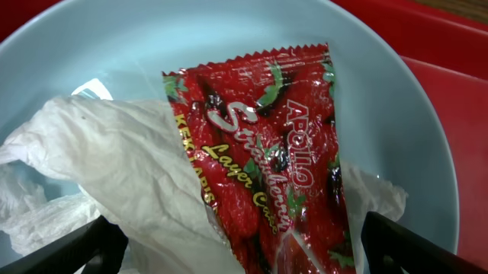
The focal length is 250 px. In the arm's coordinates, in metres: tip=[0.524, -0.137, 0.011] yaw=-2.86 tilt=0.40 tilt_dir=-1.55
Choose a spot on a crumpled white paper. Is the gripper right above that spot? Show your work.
Crumpled white paper: at (121, 175)
Where the gripper would land: (241, 225)
Error right in the picture ≈ -0.045 m
Error up in the picture ≈ 0.019 m
Picture right, in the arm's axes = (cos(yaw), sin(yaw)) = (cos(-2.86), sin(-2.86)) = (-0.961, -0.278)
Picture up, in the arm's axes = (-sin(yaw), cos(yaw)) = (0.278, -0.961)
Move = error right × picture right + error up × picture up = -0.045 × (-0.961, -0.278) + 0.019 × (0.278, -0.961) = (0.049, -0.006) m
Target = tip + move = (0.524, -0.137) + (0.049, -0.006) = (0.573, -0.143) m
Distance to move = √(0.049² + (-0.006)²) = 0.049 m
Lined up (within 0.02 m)? 0.049 ≥ 0.02, so no
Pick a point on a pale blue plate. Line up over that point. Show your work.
Pale blue plate: at (396, 114)
Where the gripper would land: (241, 225)
Error right in the picture ≈ 0.069 m
Error up in the picture ≈ 0.044 m
Picture right, in the arm's axes = (cos(yaw), sin(yaw)) = (cos(-2.86), sin(-2.86)) = (-0.961, -0.278)
Picture up, in the arm's axes = (-sin(yaw), cos(yaw)) = (0.278, -0.961)
Move = error right × picture right + error up × picture up = 0.069 × (-0.961, -0.278) + 0.044 × (0.278, -0.961) = (-0.054, -0.061) m
Target = tip + move = (0.524, -0.137) + (-0.054, -0.061) = (0.470, -0.198) m
Distance to move = √((-0.054)² + (-0.061)²) = 0.081 m
Already lined up (within 0.02 m)? 0.081 ≥ 0.02, so no
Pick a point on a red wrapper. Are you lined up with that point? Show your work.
Red wrapper: at (266, 152)
Where the gripper would land: (241, 225)
Error right in the picture ≈ 0.010 m
Error up in the picture ≈ 0.027 m
Picture right, in the arm's axes = (cos(yaw), sin(yaw)) = (cos(-2.86), sin(-2.86)) = (-0.961, -0.278)
Picture up, in the arm's axes = (-sin(yaw), cos(yaw)) = (0.278, -0.961)
Move = error right × picture right + error up × picture up = 0.010 × (-0.961, -0.278) + 0.027 × (0.278, -0.961) = (-0.002, -0.029) m
Target = tip + move = (0.524, -0.137) + (-0.002, -0.029) = (0.522, -0.166) m
Distance to move = √((-0.002)² + (-0.029)²) = 0.029 m
Lined up (within 0.02 m)? 0.029 ≥ 0.02, so no
